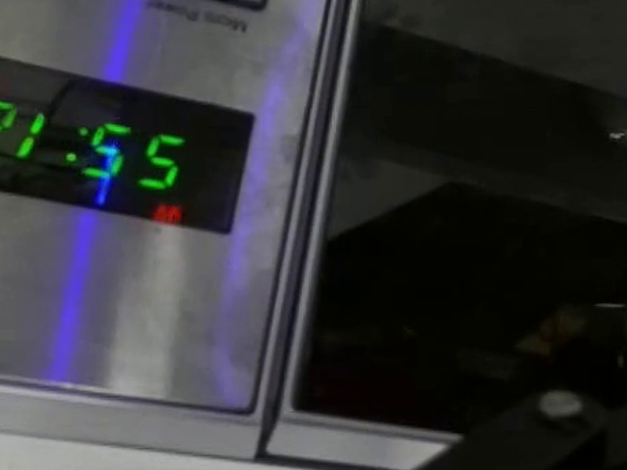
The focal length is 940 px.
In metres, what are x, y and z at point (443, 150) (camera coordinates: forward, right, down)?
(0.182, 0.025, -0.016)

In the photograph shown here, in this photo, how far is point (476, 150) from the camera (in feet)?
0.599

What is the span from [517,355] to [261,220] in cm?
5.2

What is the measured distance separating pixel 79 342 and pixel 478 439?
74 mm

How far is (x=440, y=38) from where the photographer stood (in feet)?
0.628

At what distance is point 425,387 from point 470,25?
0.255 ft

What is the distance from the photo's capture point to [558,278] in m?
0.174

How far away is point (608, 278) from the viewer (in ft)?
0.575

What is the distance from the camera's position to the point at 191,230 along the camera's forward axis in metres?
0.169

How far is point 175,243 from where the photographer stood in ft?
0.549

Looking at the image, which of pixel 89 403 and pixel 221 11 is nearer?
pixel 89 403

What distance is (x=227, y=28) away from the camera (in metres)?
0.184

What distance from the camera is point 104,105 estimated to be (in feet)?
0.573

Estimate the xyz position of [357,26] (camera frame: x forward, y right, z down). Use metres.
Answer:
(0.189, 0.009, -0.042)

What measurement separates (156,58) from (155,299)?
4.6 cm

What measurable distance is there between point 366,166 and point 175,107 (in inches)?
1.40

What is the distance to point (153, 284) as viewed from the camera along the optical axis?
0.164 metres

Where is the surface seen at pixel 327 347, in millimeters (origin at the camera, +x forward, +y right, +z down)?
(164, 3, 19)
